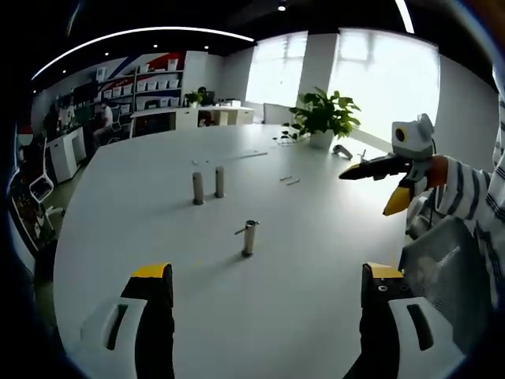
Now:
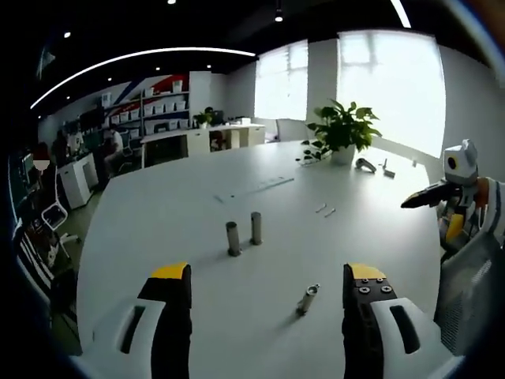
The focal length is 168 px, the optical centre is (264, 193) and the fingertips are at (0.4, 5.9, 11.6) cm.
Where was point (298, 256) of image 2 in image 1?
[254, 210]
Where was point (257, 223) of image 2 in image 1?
[220, 177]
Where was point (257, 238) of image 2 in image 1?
[220, 191]
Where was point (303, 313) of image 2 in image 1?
[248, 255]
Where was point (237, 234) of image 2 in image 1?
[201, 184]
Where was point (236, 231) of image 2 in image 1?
[200, 182]
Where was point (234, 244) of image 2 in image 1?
[199, 194]
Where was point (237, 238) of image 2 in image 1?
[202, 189]
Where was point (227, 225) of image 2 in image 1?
[193, 176]
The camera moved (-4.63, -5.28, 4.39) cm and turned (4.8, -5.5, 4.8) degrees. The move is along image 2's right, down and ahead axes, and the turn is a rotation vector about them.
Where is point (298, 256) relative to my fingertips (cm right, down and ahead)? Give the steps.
Match in image 1: (254, 210)
Lens distortion: too large to triangulate
Depth by eye ≈ 29.1 cm
Right of the camera ≈ 6.4 cm
Down from the camera ≈ 11.7 cm
Offset = (right, down, depth) - fingertips = (6.4, 11.7, 29.1) - (0.4, 5.9, 11.6) = (6.0, 5.8, 17.5) cm
Between the fingers? no
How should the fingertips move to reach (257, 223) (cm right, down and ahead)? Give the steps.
Match in image 1: (220, 177)
Lens distortion: small
Without the rotation = (220, 177) rotated by (-4.8, 5.5, -4.8) degrees = (236, 194)
Disparity in y = 194 - 223 = -29 px
Pixels from centre = 194 - 193 = 1 px
Depth = (focal length · move down - pixels from centre · move ahead) / disparity = (168 · (-5.28) - 1 · 4.39) / (-29) = (-887.04 - 4.39) / (-29) = -891.43 / (-29) = 30.7 cm
Right of the camera ≈ -1.2 cm
Down from the camera ≈ 5.7 cm
Offset = (right, down, depth) - fingertips = (-1.2, 5.7, 30.7) - (0.4, 5.9, 11.6) = (-1.6, -0.2, 19.1) cm
Between the fingers? no
